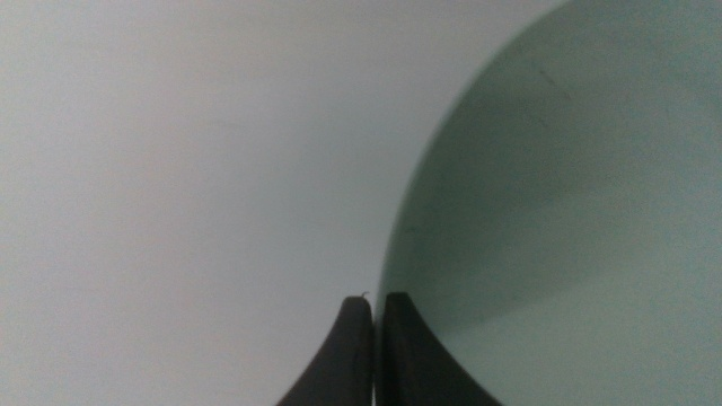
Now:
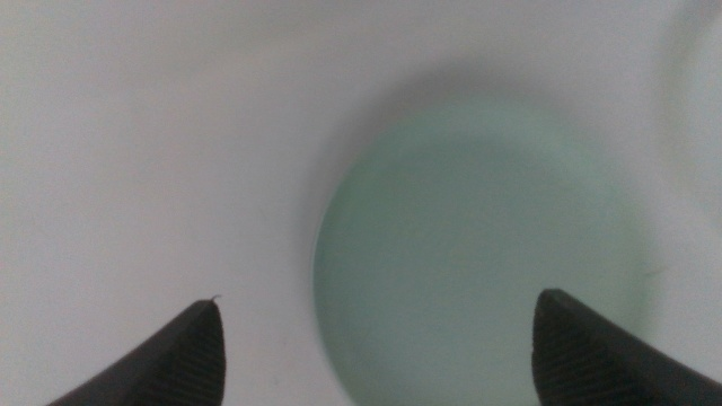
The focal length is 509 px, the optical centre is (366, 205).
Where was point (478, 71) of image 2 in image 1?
out of view
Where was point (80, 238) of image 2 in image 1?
[348, 230]
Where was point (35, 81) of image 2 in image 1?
[339, 71]
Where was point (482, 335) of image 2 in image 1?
out of view
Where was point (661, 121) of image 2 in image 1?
out of view
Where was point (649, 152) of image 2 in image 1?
out of view
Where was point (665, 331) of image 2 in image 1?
out of view
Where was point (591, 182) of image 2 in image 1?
out of view
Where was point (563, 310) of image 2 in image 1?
on the gripper
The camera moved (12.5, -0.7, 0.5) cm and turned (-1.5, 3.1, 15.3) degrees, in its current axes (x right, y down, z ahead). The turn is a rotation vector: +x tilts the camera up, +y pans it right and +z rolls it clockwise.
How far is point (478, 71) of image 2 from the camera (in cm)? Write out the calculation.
In image 1: out of view, so can't triangulate
Estimated depth ≈ 30.6 cm
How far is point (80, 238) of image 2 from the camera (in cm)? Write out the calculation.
In image 1: (348, 230)
Lens distortion: small
With the camera's turn undone = (348, 230) rotated by (1.5, -3.1, -15.3) degrees = (326, 224)
Disparity in x = 326 − 80 = 246 px
Pixels from centre = 326 − 366 = -40 px
Depth = (focal length × move right − pixels from centre × move ahead) ÷ disparity = (509 × 12.5 − (-40) × 0.5) ÷ 246 = (6362.5 − (-20)) ÷ 246 = 6382.5 ÷ 246 = 25.9 cm
